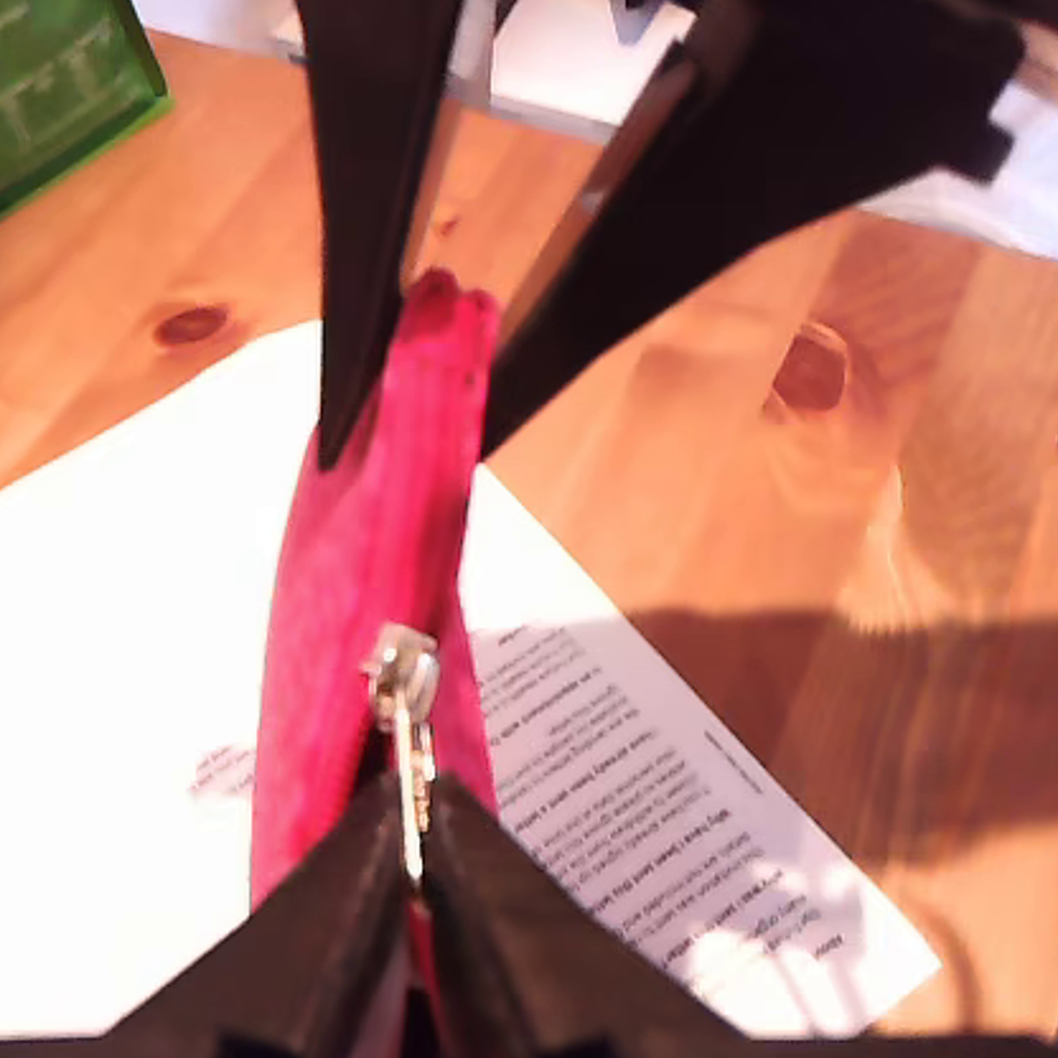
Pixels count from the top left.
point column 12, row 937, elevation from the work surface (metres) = 0.000
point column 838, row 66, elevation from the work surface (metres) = 0.249
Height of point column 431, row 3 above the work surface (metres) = 0.253
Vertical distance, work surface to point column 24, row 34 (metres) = 0.066
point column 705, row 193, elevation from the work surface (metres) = 0.234
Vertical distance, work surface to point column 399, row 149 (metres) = 0.235
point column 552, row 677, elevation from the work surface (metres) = 0.000
